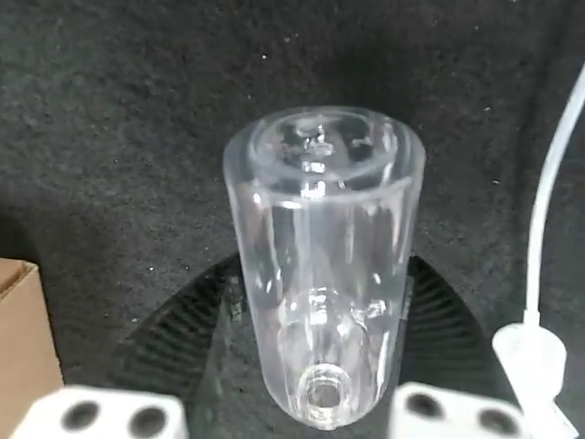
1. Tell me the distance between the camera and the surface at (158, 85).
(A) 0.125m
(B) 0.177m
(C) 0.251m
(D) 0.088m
(A) 0.125m
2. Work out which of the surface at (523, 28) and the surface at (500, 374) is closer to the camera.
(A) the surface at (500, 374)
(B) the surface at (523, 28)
(A) the surface at (500, 374)
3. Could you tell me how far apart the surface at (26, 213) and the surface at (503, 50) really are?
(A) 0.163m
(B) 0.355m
(A) 0.163m
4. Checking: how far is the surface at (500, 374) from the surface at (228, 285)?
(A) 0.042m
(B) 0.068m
(B) 0.068m
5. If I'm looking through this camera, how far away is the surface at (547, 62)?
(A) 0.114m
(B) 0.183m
(A) 0.114m
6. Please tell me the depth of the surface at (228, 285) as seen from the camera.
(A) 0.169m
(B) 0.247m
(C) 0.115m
(C) 0.115m
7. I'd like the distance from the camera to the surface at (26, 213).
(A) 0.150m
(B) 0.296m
(A) 0.150m
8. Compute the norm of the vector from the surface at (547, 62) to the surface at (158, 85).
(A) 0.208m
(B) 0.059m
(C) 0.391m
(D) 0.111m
(D) 0.111m
